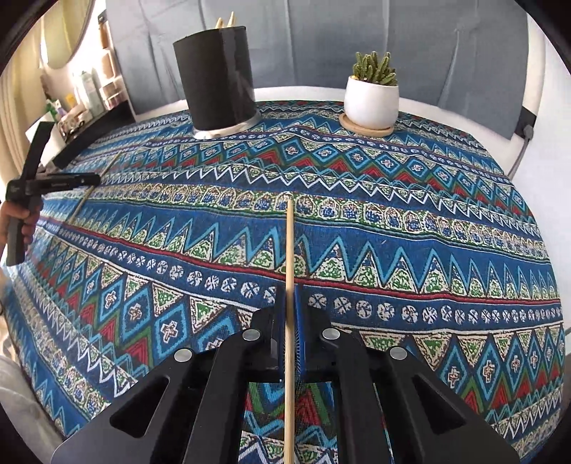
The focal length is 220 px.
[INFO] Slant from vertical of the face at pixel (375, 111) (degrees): 2
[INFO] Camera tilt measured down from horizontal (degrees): 50
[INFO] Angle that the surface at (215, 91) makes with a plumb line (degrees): 0
